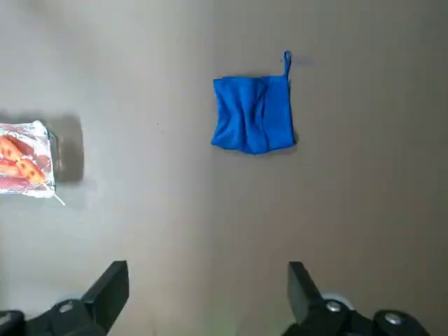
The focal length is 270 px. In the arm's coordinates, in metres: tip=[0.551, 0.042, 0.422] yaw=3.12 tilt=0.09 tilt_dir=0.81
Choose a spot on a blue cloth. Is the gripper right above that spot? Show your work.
Blue cloth: pixel (254, 125)
Going straight down, the gripper lands at: (233, 159)
Error right in the image ≈ 0.044 m
Error up in the image ≈ 0.069 m
Image right, in the arm's axes = (cos(yaw), sin(yaw)) = (cos(3.12), sin(3.12)) = (-1.000, 0.022)
Image up, in the arm's axes = (-sin(yaw), cos(yaw)) = (-0.022, -1.000)
Move = error right · image right + error up · image up = 0.044 · (-1.000, 0.022) + 0.069 · (-0.022, -1.000) = (-0.046, -0.068) m
Goal = tip + move = (0.551, 0.042) + (-0.046, -0.068) = (0.505, -0.026) m
Distance to move = √((-0.046)² + (-0.068)²) = 0.082 m
Lined up (within 0.02 m)? 0.082 ≥ 0.02, so no
